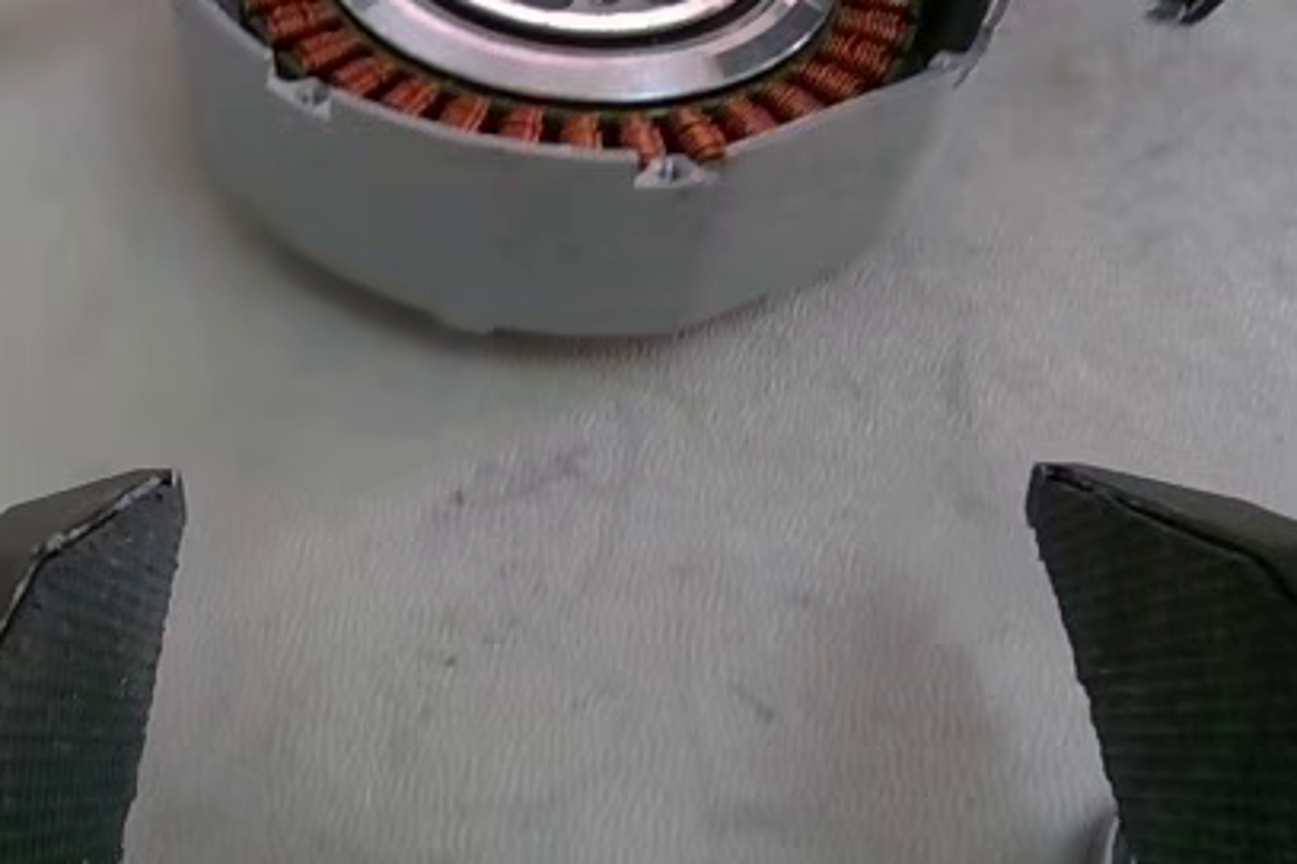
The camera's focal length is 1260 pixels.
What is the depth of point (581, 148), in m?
0.113
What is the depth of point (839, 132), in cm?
11.9
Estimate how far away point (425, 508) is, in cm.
12.0
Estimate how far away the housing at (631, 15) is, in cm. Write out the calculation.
Physical span ~ 8.6 cm
Edges: (176, 15), (995, 15)
Span in the image = 995 - 176 = 819 px
Depth = focal length * physical span / span in the image = 1260 * 8.6 / 819 = 13.2 cm
